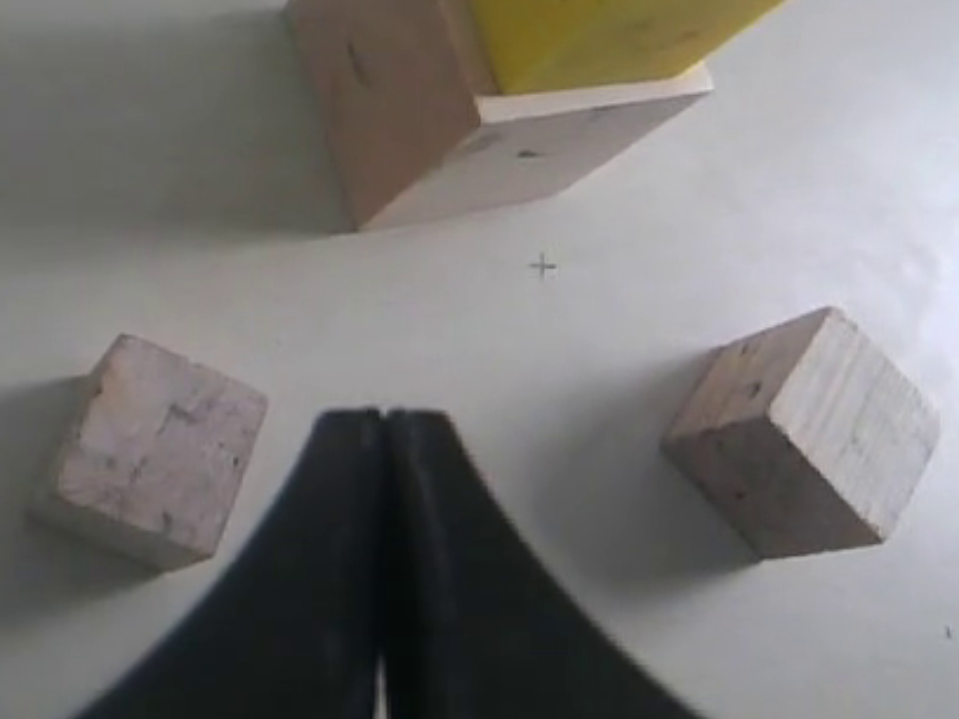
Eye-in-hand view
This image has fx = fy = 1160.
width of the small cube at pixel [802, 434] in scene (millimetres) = 73
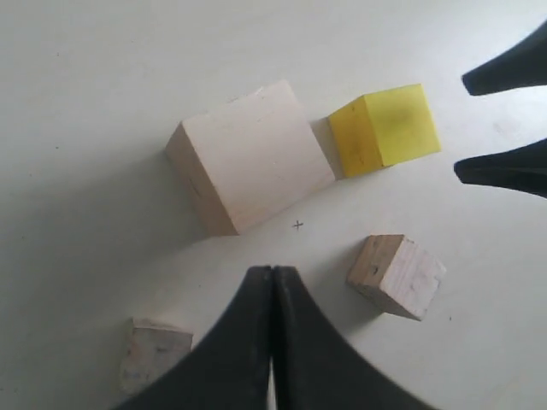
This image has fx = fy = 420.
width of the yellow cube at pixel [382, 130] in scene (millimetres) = 80
